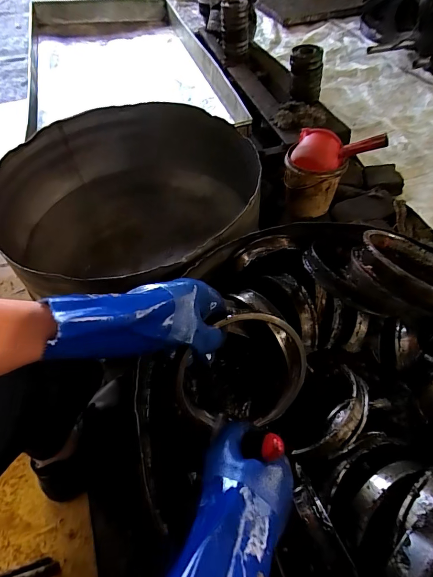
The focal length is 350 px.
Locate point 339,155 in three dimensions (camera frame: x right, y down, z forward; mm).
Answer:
(333, -361, 946)

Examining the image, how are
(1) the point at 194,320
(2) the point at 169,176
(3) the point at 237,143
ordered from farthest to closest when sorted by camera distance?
(2) the point at 169,176 > (3) the point at 237,143 > (1) the point at 194,320

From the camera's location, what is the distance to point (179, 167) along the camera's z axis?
3.314 ft

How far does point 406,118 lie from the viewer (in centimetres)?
142.7

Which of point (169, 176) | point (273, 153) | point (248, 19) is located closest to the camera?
point (169, 176)

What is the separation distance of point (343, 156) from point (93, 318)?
2.851 ft

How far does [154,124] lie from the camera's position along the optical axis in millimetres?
942

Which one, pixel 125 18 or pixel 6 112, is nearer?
pixel 6 112

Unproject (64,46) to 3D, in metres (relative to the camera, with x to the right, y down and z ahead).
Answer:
(-0.766, -1.219, 1.752)

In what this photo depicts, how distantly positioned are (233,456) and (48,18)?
2.377 m

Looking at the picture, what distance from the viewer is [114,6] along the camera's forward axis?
191.3 centimetres

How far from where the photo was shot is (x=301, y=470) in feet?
1.501

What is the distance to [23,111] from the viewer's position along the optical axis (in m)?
1.714

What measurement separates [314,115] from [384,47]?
30.55 inches

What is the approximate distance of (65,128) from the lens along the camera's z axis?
2.944ft

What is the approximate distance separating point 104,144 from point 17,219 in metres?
0.310

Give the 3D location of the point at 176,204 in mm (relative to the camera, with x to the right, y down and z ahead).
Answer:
(-116, -246, 1016)

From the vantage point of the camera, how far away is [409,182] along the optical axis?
3.935 feet

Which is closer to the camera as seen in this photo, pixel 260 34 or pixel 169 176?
pixel 169 176

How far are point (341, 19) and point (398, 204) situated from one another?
1.534 metres

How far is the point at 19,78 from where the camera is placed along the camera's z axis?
1.873m

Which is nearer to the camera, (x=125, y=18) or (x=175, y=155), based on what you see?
(x=175, y=155)

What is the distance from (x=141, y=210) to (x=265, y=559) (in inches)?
35.57
